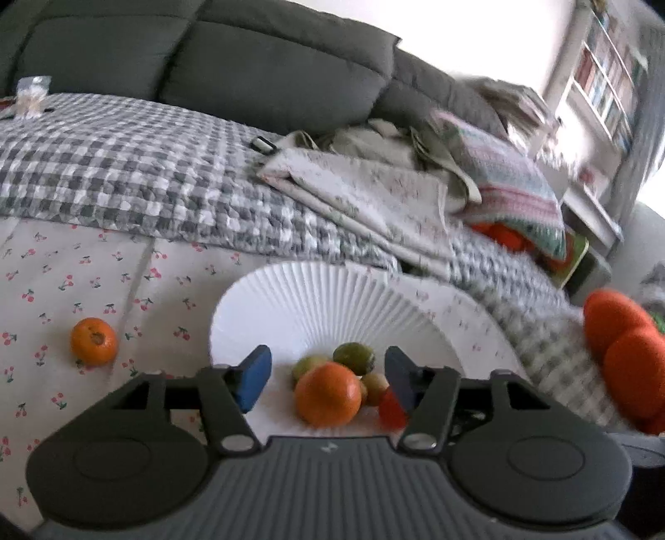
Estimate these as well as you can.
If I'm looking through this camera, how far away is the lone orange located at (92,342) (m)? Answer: 0.160 m.
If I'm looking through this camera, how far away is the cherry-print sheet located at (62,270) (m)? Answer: 0.210 m.
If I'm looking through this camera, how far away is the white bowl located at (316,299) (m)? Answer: 0.288 m.
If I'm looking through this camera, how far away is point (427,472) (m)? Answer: 0.050 m.
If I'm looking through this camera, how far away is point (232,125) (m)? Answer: 0.653 m.
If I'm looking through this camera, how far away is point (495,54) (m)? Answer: 0.963 m.
